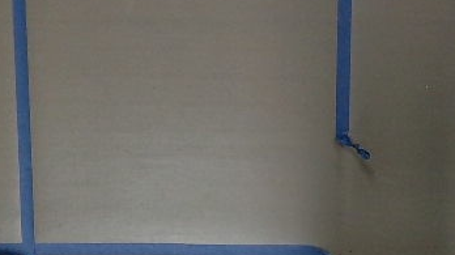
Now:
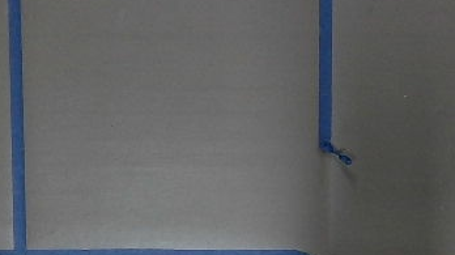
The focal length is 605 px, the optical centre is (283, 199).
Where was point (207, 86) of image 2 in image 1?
[219, 76]
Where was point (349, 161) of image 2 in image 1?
[367, 155]
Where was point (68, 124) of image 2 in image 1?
[76, 114]
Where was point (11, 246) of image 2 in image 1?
[19, 239]
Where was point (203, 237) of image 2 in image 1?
[215, 231]
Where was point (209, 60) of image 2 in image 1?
[222, 48]
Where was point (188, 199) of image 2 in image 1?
[200, 192]
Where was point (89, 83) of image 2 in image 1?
[97, 71]
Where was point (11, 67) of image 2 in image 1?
[16, 54]
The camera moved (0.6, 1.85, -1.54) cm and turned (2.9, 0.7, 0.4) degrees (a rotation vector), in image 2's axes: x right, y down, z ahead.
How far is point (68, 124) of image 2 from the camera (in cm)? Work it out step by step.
In image 1: (76, 114)
Lens distortion: small
Without the rotation = (76, 114) rotated by (-2.9, -0.7, -0.4) degrees = (68, 146)
Shift in y = 146 - 124 = 22 px
Pixels from centre = 146 - 199 = -53 px
Depth = (focal length · move down - pixels from centre · move ahead) / shift = (605 · 1.85 - (-53) · (-1.54)) / 22 = (1119.25 - 81.62) / 22 = 1037.63 / 22 = 47.2 cm
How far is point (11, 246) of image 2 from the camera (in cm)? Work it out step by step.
In image 1: (19, 239)
Lens distortion: small
Without the rotation = (19, 239) rotated by (-2.9, -0.7, -0.4) degrees = (9, 272)
Shift in y = 272 - 246 = 26 px
Pixels from centre = 272 - 199 = 73 px
Depth = (focal length · move down - pixels from centre · move ahead) / shift = (605 · 1.85 - 73 · (-1.54)) / 26 = (1119.25 - (-112.42)) / 26 = 1231.67 / 26 = 47.4 cm
